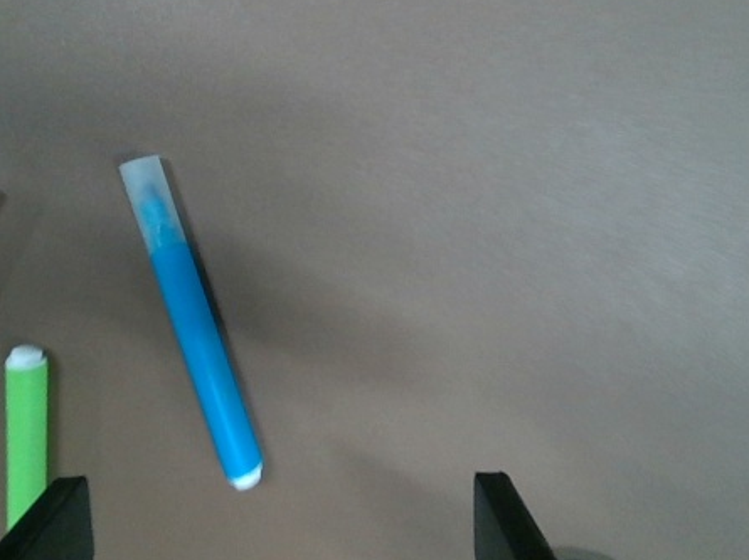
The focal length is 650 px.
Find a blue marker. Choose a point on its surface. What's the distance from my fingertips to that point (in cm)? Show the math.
Where the fingertips would meet: pixel (282, 486), depth: about 16.4 cm
Blue marker: pixel (143, 175), depth: about 23.9 cm
Ahead = object depth - fingertip depth = 23.9 - 16.4 = 7.5 cm
Right of the fingertips: about -5.6 cm
Down from the fingertips: about -8.7 cm
Straight-line distance = sqrt(ahead^2 + right^2 + down^2) = sqrt(7.5^2 + (-5.6)^2 + (-8.7)^2) = 12.8 cm
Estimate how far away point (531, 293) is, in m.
0.24
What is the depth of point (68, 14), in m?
0.24
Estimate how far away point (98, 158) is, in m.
0.25
